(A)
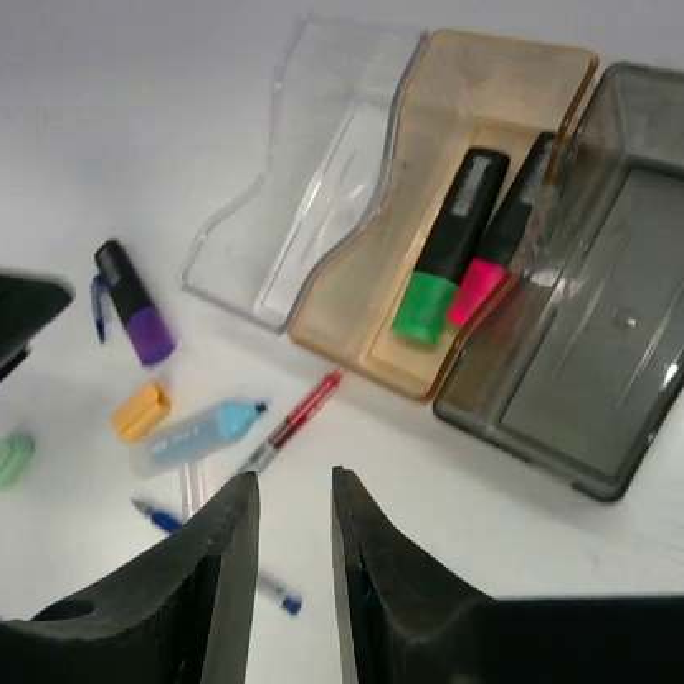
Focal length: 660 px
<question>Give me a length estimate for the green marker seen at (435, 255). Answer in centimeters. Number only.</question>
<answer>10.3</answer>
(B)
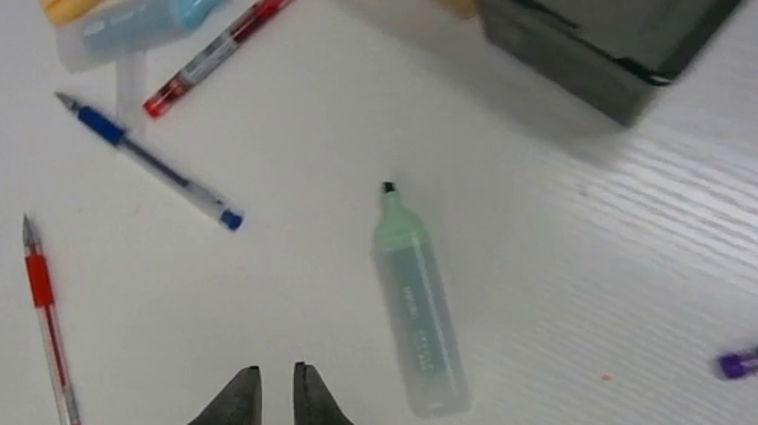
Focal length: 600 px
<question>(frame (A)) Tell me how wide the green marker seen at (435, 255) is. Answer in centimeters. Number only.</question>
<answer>2.4</answer>
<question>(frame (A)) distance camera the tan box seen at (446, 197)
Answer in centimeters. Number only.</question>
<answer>33.6</answer>
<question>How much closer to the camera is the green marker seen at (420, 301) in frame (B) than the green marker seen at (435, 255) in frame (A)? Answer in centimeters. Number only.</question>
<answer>7.9</answer>
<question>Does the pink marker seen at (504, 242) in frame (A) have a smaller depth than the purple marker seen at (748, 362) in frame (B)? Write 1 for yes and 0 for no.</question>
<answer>0</answer>
